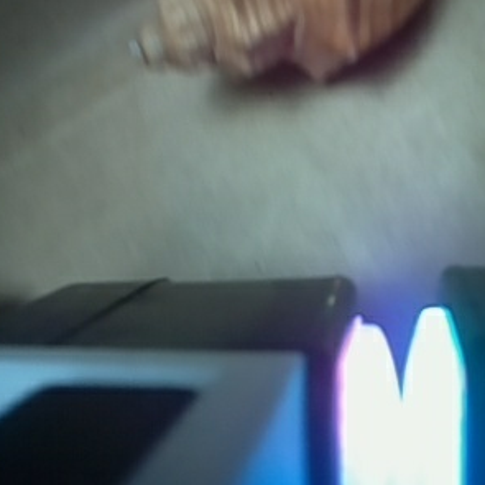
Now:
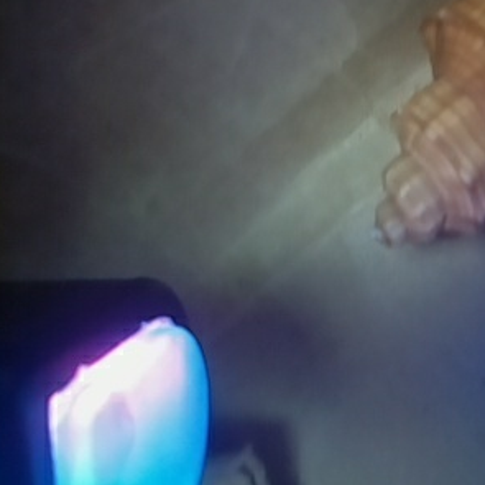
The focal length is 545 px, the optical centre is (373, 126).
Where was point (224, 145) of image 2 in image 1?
out of view
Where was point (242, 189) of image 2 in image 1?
[39, 26]
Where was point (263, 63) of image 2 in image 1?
out of view
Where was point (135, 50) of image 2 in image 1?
out of view
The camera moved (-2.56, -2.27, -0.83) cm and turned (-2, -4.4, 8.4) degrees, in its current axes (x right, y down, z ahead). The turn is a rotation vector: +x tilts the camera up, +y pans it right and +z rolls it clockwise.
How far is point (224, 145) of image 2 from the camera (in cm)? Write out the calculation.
Match in image 1: out of view, so can't triangulate
Depth by eye ≈ 9.4 cm
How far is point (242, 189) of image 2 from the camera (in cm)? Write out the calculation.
Match in image 1: (39, 26)
Lens distortion: too large to triangulate
Depth by eye ≈ 9.6 cm
